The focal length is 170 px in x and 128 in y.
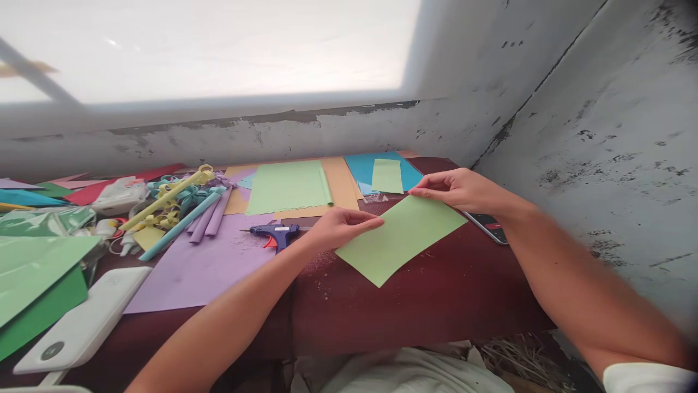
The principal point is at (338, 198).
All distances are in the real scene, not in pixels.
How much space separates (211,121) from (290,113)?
25.7cm

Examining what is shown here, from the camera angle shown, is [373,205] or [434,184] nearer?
[434,184]

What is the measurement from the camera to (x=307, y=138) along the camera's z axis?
64.6cm

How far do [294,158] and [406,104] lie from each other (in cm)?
47.8

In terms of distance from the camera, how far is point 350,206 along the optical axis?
0.436 m

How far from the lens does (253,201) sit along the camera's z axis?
470 mm

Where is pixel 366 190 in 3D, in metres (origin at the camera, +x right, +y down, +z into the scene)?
(0.078, -0.028, 0.474)

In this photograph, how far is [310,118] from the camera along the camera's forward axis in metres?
0.585

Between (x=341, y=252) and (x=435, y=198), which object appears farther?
(x=341, y=252)

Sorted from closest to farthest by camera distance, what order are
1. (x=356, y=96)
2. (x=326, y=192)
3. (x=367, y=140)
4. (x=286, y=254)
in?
1. (x=286, y=254)
2. (x=326, y=192)
3. (x=356, y=96)
4. (x=367, y=140)

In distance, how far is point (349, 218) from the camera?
293mm

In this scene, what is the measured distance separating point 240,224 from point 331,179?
0.288 metres

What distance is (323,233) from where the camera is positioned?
0.259m

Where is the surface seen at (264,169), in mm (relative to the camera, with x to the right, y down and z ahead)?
(-261, -137, 608)

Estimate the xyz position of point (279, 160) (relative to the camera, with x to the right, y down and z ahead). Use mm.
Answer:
(-243, -209, 710)

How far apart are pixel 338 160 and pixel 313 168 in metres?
0.106

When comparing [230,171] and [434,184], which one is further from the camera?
[230,171]

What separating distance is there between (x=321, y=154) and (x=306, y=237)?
0.556 m

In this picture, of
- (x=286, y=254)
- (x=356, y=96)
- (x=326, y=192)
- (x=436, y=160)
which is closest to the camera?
(x=286, y=254)

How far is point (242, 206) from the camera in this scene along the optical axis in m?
0.456

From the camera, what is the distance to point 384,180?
0.511m

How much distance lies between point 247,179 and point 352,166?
0.350 meters

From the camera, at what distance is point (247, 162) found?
2.314ft
